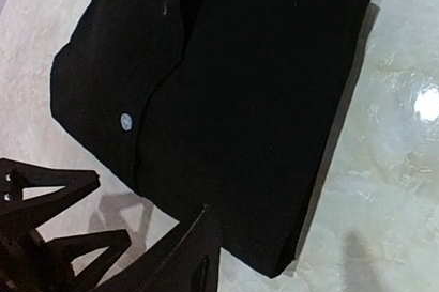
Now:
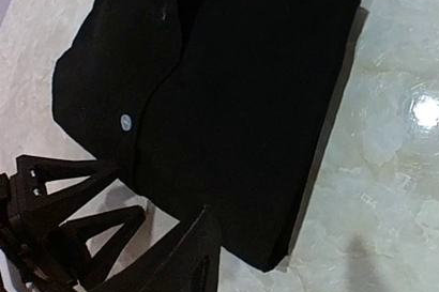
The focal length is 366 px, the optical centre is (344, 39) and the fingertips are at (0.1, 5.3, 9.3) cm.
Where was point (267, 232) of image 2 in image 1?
[273, 236]
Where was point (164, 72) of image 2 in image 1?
[165, 69]
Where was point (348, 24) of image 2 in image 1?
[359, 20]
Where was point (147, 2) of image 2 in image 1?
out of view
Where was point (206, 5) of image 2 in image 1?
[209, 0]
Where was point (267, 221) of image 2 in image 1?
[273, 226]
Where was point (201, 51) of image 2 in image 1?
[204, 48]
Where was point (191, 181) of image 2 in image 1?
[193, 183]
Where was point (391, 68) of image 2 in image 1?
[403, 68]
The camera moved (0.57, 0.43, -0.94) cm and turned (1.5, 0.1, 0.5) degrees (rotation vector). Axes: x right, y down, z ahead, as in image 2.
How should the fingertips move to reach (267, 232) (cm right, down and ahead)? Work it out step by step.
Same point in image 1: (273, 236)
Lens distortion: too large to triangulate
Depth ≈ 18.1 cm
Right of the camera ≈ -4.3 cm
Down from the camera ≈ 10.8 cm
Offset = (right, down, depth) - fingertips = (-4.3, 10.8, 18.1) - (0.1, 5.3, 9.3) = (-4.4, 5.5, 8.8) cm
Between the fingers? no
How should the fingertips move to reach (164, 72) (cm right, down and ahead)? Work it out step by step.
Same point in image 1: (165, 69)
Lens distortion: too large to triangulate
Depth ≈ 22.9 cm
Right of the camera ≈ -12.3 cm
Down from the camera ≈ 2.3 cm
Offset = (right, down, depth) - fingertips = (-12.3, 2.3, 22.9) - (0.1, 5.3, 9.3) = (-12.4, -3.0, 13.6) cm
Between the fingers? no
